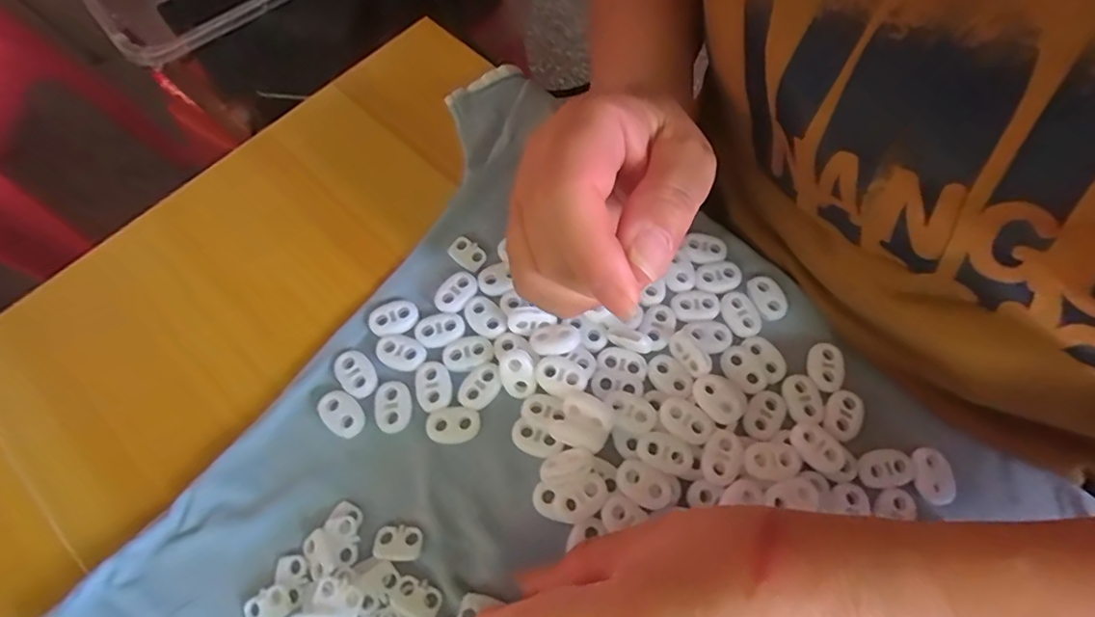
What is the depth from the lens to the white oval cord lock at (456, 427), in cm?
22.8
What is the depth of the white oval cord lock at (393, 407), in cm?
23.0
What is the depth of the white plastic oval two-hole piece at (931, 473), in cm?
22.0
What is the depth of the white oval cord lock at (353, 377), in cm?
23.5
